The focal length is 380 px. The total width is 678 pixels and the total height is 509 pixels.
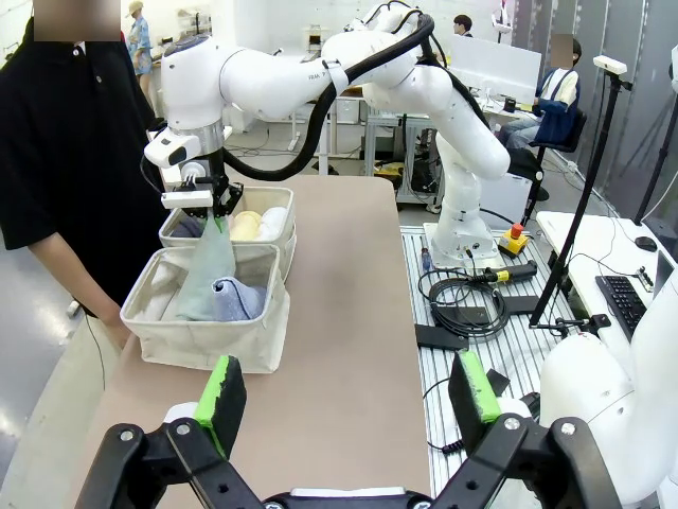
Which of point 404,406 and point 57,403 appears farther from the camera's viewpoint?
point 57,403

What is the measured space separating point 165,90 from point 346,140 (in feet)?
11.229

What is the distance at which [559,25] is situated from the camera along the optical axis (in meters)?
3.153

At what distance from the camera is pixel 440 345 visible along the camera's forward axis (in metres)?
0.899

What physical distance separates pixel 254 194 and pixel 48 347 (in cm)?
168.6

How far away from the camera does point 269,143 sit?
12.619ft

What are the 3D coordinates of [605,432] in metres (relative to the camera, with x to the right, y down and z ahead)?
(0.299, 0.192, 0.324)

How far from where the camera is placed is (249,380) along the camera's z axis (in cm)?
66.2

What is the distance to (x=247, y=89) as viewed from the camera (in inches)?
19.41

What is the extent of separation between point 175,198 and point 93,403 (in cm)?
153.8

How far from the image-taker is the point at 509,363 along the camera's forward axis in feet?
2.820

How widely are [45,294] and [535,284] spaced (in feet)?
8.672

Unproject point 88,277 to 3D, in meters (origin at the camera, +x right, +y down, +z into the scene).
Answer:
(-0.552, 0.039, 0.728)

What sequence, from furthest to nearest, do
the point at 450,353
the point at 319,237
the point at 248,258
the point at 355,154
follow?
the point at 355,154
the point at 319,237
the point at 450,353
the point at 248,258

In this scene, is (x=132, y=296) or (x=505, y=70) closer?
(x=132, y=296)

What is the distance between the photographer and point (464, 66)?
2497 millimetres

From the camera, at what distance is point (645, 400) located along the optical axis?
0.966ft

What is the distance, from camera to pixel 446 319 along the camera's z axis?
3.127 feet

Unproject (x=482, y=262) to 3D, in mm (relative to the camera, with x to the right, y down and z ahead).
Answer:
(443, 9, 1121)

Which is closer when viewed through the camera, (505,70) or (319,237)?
(319,237)

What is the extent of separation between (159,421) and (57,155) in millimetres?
539

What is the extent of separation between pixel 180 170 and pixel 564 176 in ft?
12.536

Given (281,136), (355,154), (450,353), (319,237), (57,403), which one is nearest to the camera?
(450,353)
